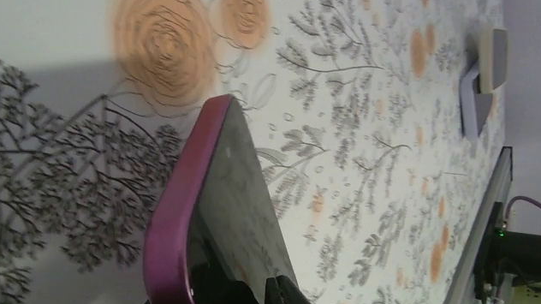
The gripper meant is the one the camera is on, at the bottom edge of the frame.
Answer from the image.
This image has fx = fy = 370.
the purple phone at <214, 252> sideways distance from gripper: 0.3 cm left.
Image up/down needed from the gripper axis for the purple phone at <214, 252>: Up.
